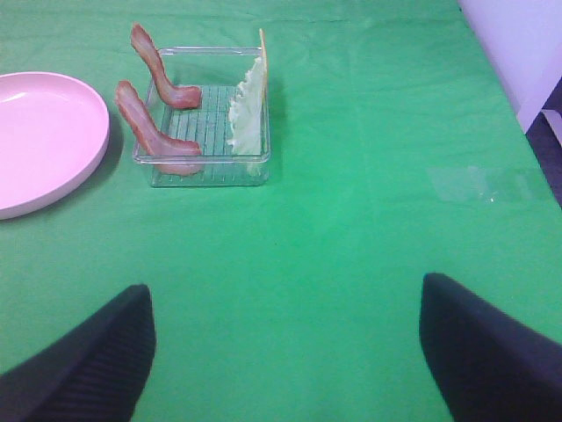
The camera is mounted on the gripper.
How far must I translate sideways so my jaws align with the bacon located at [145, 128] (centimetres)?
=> left by 12.9 cm
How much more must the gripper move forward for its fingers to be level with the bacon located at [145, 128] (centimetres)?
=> 33.8 cm
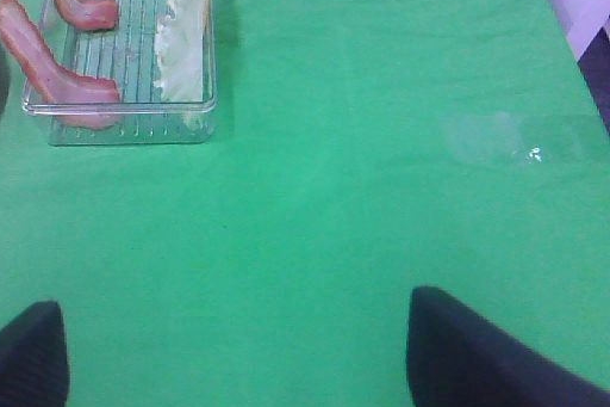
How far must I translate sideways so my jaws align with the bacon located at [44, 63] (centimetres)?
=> left by 12.4 cm
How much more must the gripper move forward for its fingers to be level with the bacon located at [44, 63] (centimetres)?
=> 33.0 cm
